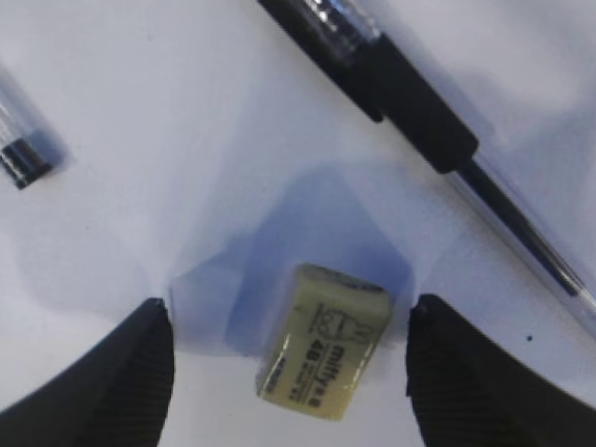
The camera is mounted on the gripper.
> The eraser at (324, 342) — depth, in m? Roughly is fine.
0.12 meters.
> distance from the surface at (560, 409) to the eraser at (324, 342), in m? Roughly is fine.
0.05 meters.
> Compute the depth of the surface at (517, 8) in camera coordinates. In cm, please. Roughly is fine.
10 centimeters.
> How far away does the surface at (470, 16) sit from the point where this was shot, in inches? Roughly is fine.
4 inches.
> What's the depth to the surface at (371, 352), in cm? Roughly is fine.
12 centimeters.
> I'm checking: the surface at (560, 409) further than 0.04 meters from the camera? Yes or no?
Yes.
